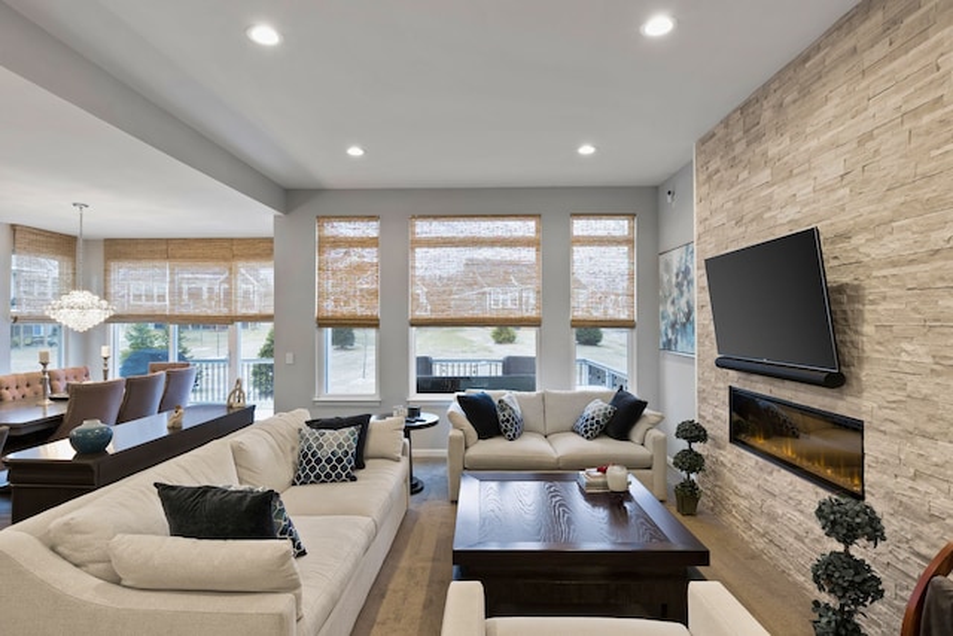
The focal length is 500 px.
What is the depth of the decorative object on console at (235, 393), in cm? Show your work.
Endpoints: (236, 378), (236, 409)
Physical span ≈ 27.2 cm
Span in the image = 409 − 378 = 31 px
Distance from the camera = focal length × physical span ÷ span in the image = 500 × 27.2 ÷ 31 = 438.7 cm
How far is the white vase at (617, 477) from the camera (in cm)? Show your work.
Endpoints: (617, 465), (617, 492)
Physical span ≈ 17.6 cm
Span in the image = 492 − 465 = 27 px
Distance from the camera = focal length × physical span ÷ span in the image = 500 × 17.6 ÷ 27 = 325.9 cm
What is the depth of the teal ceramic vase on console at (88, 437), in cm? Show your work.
Endpoints: (68, 437), (113, 437)
Physical span ≈ 24.4 cm
Span in the image = 113 − 68 = 45 px
Distance from the camera = focal length × physical span ÷ span in the image = 500 × 24.4 ÷ 45 = 271.1 cm
